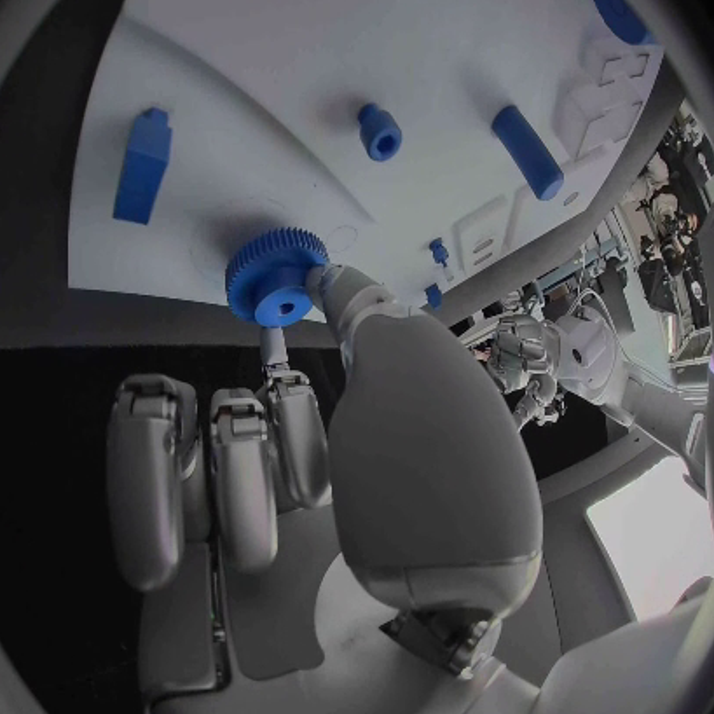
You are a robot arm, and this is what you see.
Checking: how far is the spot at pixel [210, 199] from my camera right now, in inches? It's 3.2 inches away.
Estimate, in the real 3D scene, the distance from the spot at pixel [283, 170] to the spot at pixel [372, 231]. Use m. Best guess: 0.078 metres.
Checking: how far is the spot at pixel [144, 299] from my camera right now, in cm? It's roughly 10.9 centimetres from the lens.
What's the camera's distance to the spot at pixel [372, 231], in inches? I'd estimate 6.0 inches.
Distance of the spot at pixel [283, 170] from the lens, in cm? 8.6 centimetres from the camera.
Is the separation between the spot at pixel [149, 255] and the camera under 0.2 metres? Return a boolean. True
